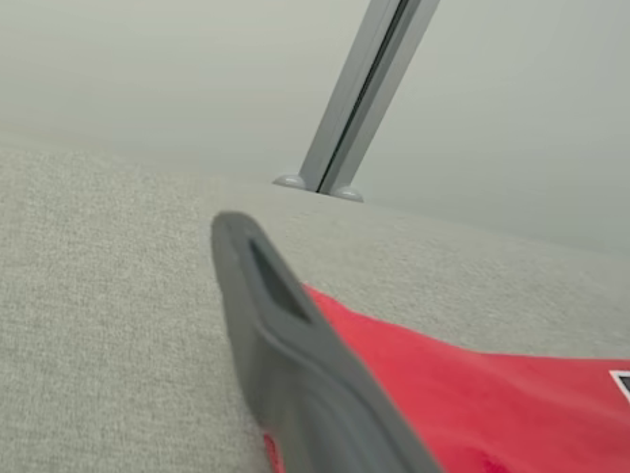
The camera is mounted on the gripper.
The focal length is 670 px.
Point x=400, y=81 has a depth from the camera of 77.4 centimetres.
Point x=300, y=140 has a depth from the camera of 78.5 centimetres.
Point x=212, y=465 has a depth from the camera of 24.1 centimetres.
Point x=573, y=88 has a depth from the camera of 82.2 centimetres.
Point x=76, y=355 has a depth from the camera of 25.5 centimetres.
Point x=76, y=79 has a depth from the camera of 68.3 centimetres.
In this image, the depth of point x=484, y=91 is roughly 80.1 centimetres.
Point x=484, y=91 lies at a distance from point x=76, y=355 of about 64.4 centimetres.
